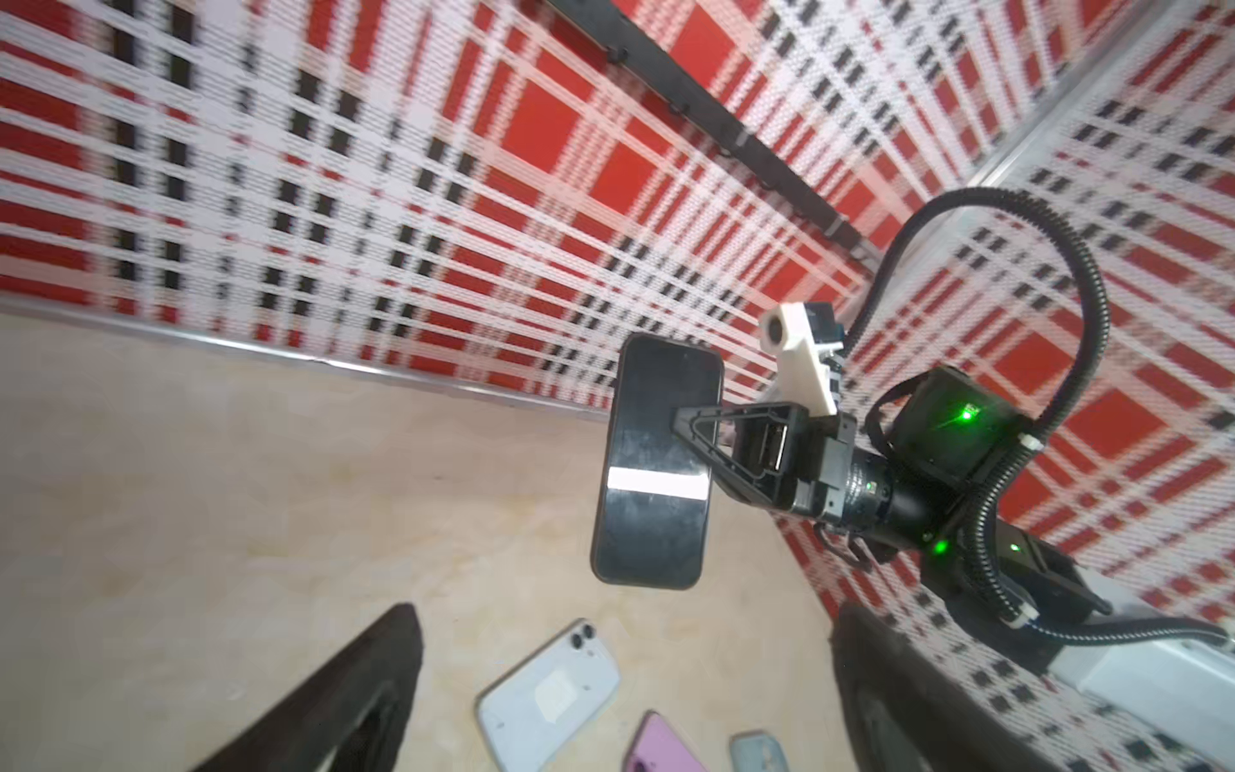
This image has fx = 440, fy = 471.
If I tell someone to run a cable straight from the camera to one object, which needs more cable, the dark phone at (649, 534) or the white phone at (547, 698)?
Answer: the white phone
Which of the dark phone at (649, 534) or the white phone at (547, 698) could a straight wire from the camera reach only using the longer length?
Answer: the white phone
